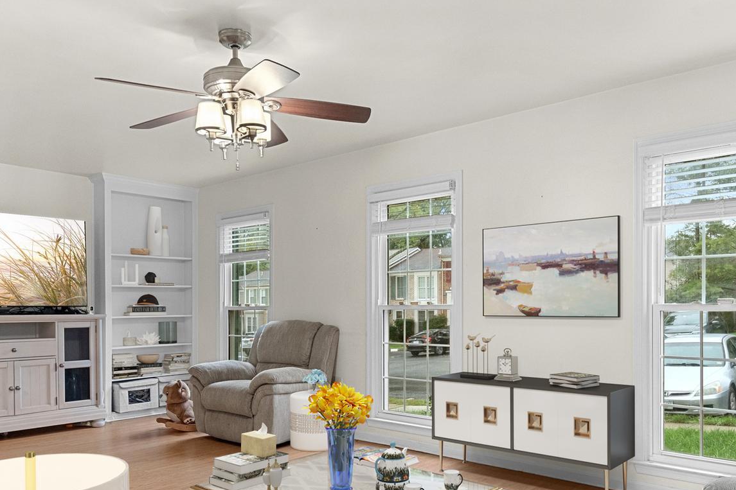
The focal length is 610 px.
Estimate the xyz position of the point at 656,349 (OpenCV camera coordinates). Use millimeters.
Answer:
(1823, 673, 3863)

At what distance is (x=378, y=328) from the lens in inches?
209

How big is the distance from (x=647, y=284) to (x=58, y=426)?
17.7 ft

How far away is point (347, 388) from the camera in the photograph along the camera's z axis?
109 inches

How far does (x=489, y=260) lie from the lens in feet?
15.2

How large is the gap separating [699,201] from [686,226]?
0.56 feet

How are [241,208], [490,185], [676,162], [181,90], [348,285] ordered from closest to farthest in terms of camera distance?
[181,90] < [676,162] < [490,185] < [348,285] < [241,208]

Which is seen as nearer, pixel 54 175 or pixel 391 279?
pixel 391 279

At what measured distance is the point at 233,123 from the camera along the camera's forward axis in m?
3.18

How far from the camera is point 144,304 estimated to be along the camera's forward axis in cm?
670

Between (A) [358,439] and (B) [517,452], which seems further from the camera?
(A) [358,439]

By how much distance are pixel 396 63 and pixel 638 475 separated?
2942 mm

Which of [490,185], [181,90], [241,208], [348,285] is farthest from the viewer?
[241,208]

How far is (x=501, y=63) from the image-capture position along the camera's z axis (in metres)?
3.68

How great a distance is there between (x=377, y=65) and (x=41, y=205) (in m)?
4.34

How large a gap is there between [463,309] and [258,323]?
262cm

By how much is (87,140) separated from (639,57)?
4.18 m

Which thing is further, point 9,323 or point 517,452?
point 9,323

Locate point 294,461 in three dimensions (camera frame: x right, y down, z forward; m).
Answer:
(-0.43, 1.27, 3.46)

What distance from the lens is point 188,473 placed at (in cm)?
421

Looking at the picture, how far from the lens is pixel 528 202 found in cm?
447

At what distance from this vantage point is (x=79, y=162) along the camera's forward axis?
599 centimetres

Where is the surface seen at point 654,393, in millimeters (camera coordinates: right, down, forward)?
(1805, 951, 3826)
